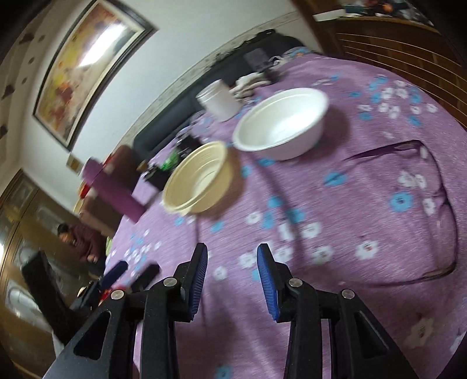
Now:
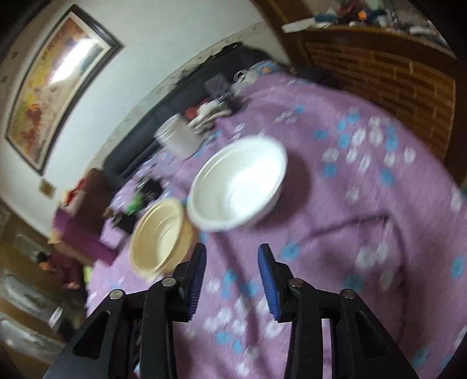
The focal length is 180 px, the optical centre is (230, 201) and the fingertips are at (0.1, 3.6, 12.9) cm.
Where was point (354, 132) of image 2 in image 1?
[383, 91]
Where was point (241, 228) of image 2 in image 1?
[285, 161]
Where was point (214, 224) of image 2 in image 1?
[259, 149]
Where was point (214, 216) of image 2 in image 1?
[259, 144]
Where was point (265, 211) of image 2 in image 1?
[308, 145]
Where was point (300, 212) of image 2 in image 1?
[341, 147]
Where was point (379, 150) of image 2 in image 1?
[405, 103]
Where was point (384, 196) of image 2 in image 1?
[414, 134]
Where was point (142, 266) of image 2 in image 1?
[174, 206]
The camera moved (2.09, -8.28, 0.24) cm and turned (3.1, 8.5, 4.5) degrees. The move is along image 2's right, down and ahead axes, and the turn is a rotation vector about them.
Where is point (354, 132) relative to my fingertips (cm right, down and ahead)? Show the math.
Match in image 1: (383, 91)
Lens distortion: too large to triangulate
Depth ≈ 20.2 cm
Right of the camera ≈ 18.1 cm
Down from the camera ≈ -10.0 cm
From the fingertips = (right, down, depth) - fingertips = (18.1, -10.0, 20.2) - (0.1, 3.6, 12.9) = (18.0, -13.6, 7.3) cm
Is that point where the fingertips would close? no
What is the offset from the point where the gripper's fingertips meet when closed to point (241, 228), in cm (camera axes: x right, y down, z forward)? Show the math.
Match in image 1: (285, 161)
Lens distortion: small
Without the rotation = (285, 161) rotated by (-3.1, -8.5, -4.5) degrees = (254, 169)
Parallax in y = 169 - 228 = -59 px
Pixels from centre = 169 - 201 = -32 px
Depth = (focal length * move down - pixels from centre * move ahead) / parallax = (180 * (-8.28) - (-32) * 0.24) / (-59) = (-1490.4 - (-7.68)) / (-59) = -1482.72 / (-59) = 25.1 cm
Right of the camera = (x - centre x) * depth / focal length = (241 - 230) * 25.1 / 180 = 1.5 cm
Down from the camera = (y - centre y) * depth / focal length = (228 - 201) * 25.1 / 180 = 3.8 cm
From the fingertips = (right, down, depth) - fingertips = (1.5, 3.8, 25.1) - (0.1, 3.6, 12.9) = (1.4, 0.2, 12.2) cm
Is that point where the fingertips would close? no
